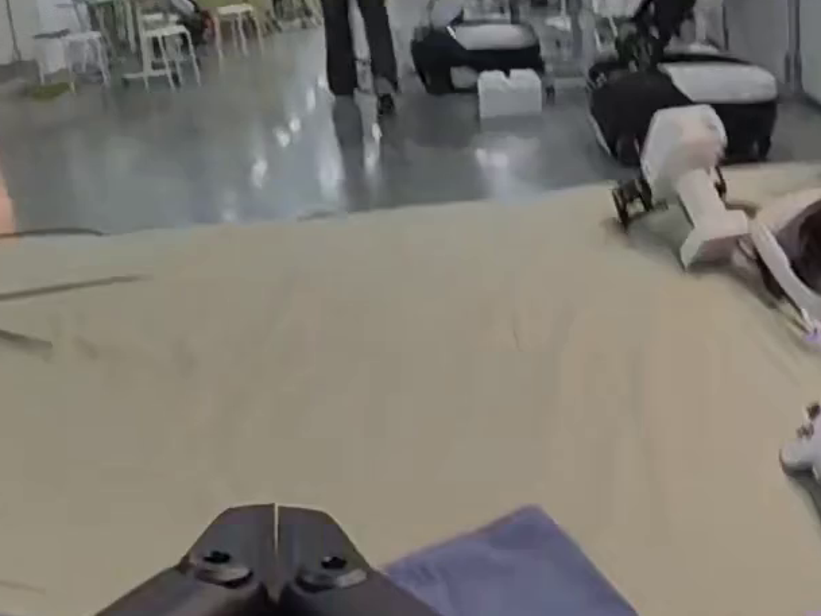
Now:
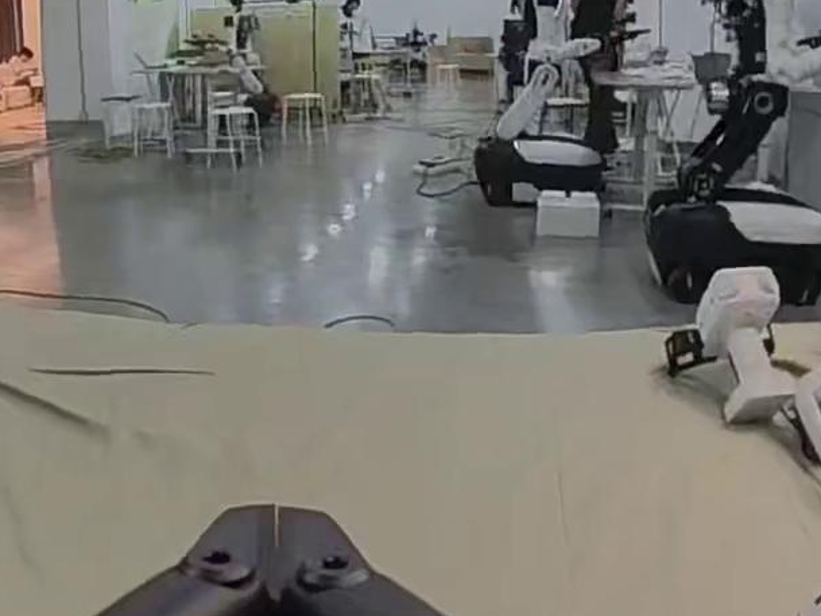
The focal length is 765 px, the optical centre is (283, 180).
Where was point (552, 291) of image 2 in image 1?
[501, 172]
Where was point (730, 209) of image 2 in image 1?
[671, 73]
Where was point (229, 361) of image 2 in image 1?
[170, 263]
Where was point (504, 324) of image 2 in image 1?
[449, 197]
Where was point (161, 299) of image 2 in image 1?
[111, 226]
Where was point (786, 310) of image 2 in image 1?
[735, 158]
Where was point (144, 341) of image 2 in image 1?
[84, 256]
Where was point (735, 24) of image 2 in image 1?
out of view
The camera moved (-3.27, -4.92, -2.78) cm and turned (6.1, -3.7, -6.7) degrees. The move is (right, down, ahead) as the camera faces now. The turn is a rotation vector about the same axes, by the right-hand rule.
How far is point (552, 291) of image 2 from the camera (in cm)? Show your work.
Match in image 1: (501, 172)
Lens distortion: too large to triangulate
Depth ≈ 281.0 cm
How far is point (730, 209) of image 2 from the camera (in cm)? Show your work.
Match in image 1: (671, 73)
Lens distortion: too large to triangulate
Depth ≈ 245.4 cm
